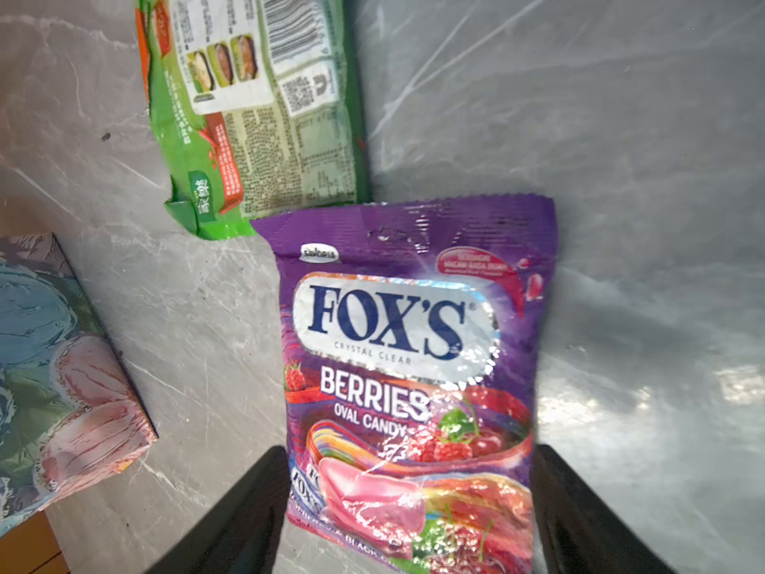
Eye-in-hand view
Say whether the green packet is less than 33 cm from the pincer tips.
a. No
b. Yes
b
